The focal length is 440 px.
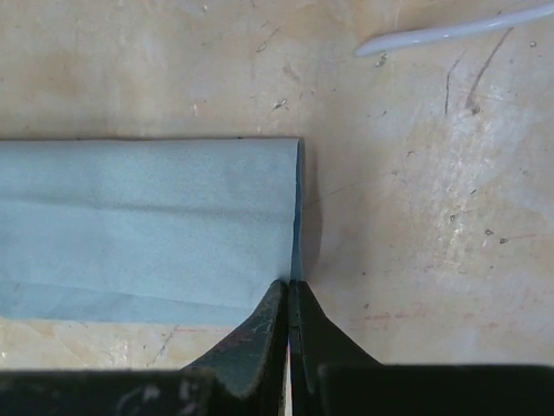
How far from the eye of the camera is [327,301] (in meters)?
0.154

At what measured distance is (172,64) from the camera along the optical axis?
14.2 cm

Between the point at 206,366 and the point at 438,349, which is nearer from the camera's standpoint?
the point at 206,366

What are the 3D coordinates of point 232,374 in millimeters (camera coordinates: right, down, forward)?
(-8, 28, 72)

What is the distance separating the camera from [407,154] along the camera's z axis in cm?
13.5

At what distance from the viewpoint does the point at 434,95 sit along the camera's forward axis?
0.128m

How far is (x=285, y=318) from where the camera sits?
0.352 ft

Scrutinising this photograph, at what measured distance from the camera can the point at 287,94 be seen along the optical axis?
0.137 meters

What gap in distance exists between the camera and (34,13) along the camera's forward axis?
146 mm

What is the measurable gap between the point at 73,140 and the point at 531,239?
157 mm

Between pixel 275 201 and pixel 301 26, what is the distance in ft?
0.177

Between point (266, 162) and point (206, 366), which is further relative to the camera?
point (266, 162)

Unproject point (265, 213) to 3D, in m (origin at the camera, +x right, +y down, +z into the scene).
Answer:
(-0.004, 0.002, 0.146)

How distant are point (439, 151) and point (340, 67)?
40 millimetres

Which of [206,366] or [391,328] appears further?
[391,328]

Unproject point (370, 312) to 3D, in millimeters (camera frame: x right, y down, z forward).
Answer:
(33, 37, 152)

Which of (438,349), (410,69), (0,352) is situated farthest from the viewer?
(0,352)

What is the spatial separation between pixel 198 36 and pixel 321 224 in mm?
71

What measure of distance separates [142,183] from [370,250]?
0.265 feet

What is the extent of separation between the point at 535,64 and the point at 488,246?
2.21 inches

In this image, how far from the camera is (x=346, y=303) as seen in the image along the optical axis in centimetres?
15.3

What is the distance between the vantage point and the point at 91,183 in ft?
0.506

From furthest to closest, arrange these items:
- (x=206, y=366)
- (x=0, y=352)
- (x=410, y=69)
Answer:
(x=0, y=352) > (x=410, y=69) > (x=206, y=366)
